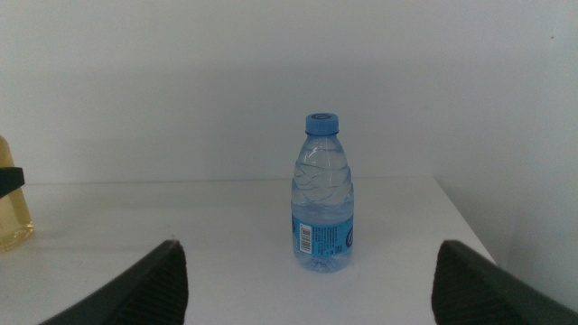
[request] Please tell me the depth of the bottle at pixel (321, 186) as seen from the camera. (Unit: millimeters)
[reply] 393 mm.
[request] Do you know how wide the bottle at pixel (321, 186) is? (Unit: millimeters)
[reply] 61 mm.
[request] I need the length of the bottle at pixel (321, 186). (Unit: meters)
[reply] 0.162 m.
